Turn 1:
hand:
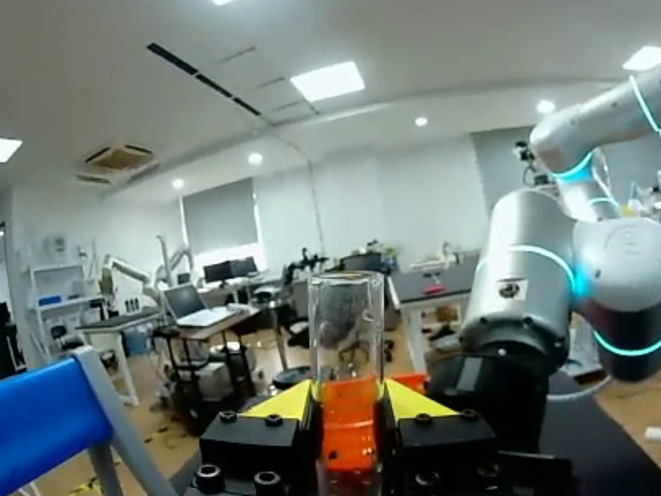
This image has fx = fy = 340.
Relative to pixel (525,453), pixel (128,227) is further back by 15.6 ft.
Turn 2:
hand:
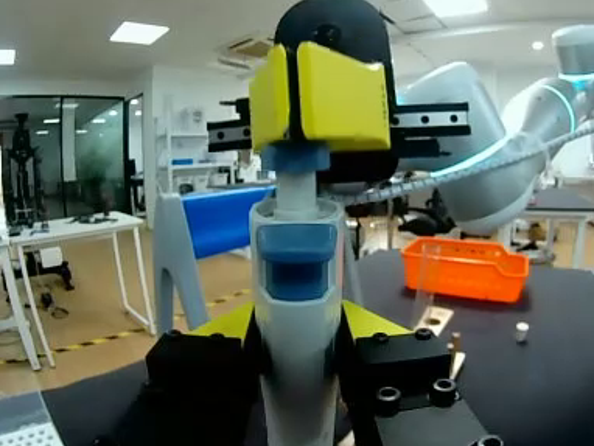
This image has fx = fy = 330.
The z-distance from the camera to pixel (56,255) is 7.9 ft.
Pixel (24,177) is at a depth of 7.0 ft.
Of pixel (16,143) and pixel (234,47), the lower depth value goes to pixel (16,143).
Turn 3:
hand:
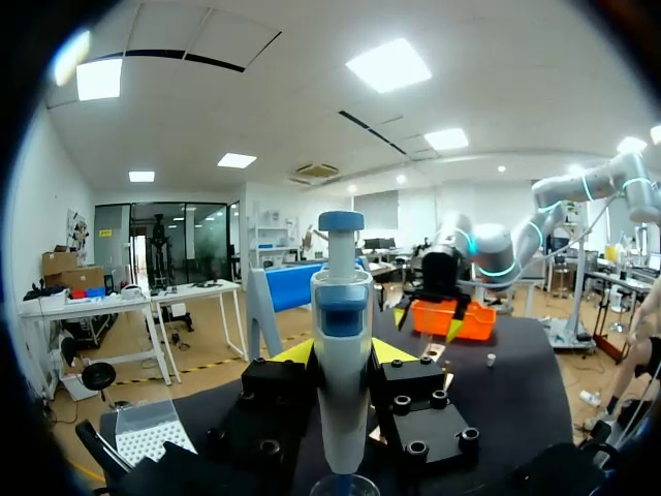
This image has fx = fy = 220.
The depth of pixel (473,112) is 6.2 ft.
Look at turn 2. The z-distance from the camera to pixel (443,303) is 2.1 ft.
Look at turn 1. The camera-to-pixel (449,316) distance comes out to 11.7 ft.
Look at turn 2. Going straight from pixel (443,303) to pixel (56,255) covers 10.0 ft.
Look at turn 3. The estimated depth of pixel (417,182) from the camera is 16.5 ft.
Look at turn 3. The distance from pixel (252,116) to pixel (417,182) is 13.8 ft.
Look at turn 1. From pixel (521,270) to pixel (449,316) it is 11.8 ft.
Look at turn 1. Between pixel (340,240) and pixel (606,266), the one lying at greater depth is pixel (340,240).
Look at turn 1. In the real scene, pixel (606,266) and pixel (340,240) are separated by 16.8 ft, point to point.
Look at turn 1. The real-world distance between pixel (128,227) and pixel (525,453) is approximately 19.2 ft.
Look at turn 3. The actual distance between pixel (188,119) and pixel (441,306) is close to 10.2 ft.
